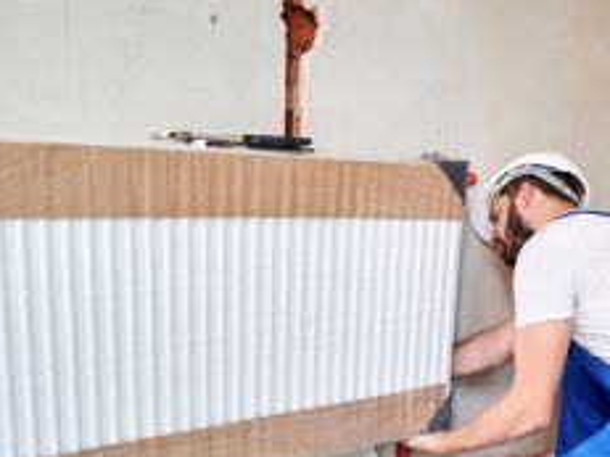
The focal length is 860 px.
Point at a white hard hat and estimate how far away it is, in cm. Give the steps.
Location: (524, 170)
Endpoints: (468, 210), (574, 165)
Size in the image = sqrt((574 - 468)**2 + (210 - 165)**2) = 115 px
Physical size ~ 23.1 cm
Depth = focal length * physical size / size in the image = 860 * 23.1 / 115 = 172.7 cm
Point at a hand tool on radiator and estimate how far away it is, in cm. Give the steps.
Location: (236, 141)
Endpoints: (154, 136), (310, 146)
Size in the image = sqrt((310 - 154)**2 + (146 - 136)**2) = 156 px
Physical size ~ 26.2 cm
Depth = focal length * physical size / size in the image = 860 * 26.2 / 156 = 144.4 cm
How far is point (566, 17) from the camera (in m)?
1.934
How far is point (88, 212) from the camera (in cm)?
126.3
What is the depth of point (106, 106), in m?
1.380
